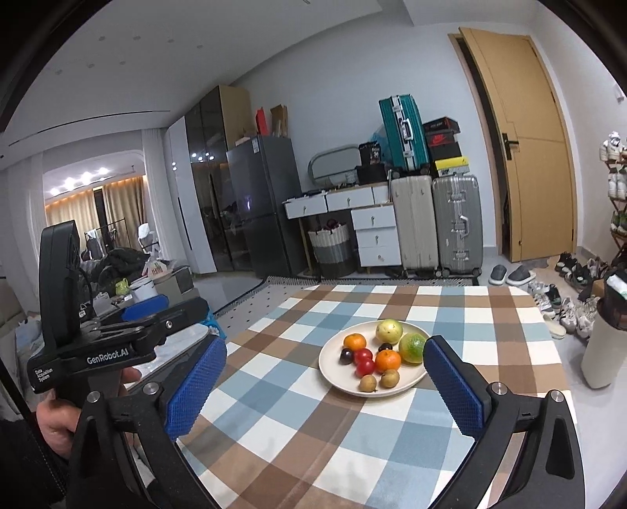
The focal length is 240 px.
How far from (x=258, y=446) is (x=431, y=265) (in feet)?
5.792

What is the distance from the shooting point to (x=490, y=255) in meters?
1.858

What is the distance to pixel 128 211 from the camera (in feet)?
10.965

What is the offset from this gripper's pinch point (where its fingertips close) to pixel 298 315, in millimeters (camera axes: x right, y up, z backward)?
(-73, -80, -502)

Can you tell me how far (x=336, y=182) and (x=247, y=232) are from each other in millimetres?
1076

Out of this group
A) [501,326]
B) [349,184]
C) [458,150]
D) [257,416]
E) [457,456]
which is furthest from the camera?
[349,184]

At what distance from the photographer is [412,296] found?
60.4cm

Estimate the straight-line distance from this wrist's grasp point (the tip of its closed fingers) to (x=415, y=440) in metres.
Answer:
0.228

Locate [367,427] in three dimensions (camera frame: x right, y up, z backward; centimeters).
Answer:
(5.7, -20.8, -26.9)

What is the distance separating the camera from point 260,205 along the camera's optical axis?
2252 millimetres

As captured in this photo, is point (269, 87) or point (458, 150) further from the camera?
point (269, 87)

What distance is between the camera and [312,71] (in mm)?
1950

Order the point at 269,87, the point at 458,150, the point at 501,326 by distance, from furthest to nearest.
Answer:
the point at 269,87 > the point at 458,150 > the point at 501,326

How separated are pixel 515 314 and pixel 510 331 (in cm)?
7.1

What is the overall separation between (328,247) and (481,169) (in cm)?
157.3

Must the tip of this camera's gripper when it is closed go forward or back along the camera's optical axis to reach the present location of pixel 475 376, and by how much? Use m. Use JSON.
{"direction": "back", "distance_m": 0.059}

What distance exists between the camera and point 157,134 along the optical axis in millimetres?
2628

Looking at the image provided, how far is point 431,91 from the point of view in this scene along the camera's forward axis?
1.562m

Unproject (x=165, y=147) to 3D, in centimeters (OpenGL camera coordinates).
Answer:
(-246.9, 192.5, -275.5)

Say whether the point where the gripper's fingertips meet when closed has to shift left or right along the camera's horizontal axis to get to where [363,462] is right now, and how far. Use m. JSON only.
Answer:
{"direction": "right", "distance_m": 0.044}

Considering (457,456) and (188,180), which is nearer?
(457,456)

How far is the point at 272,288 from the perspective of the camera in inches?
88.72

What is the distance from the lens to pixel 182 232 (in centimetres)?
317.4

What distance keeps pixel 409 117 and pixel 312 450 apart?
193.0cm

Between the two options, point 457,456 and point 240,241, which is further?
point 240,241

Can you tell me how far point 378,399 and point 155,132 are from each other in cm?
428.4

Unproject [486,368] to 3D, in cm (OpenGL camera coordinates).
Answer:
(26.1, -15.7, -30.1)
